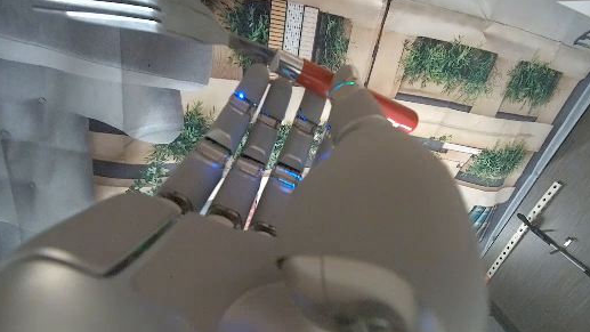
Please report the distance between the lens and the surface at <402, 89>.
58.7 cm
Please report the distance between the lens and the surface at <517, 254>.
170.4 cm
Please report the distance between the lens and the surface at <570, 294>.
141.5 cm
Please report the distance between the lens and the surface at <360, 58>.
54.0 cm
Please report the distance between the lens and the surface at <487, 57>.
56.9 cm
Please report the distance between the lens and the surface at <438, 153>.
67.4 cm
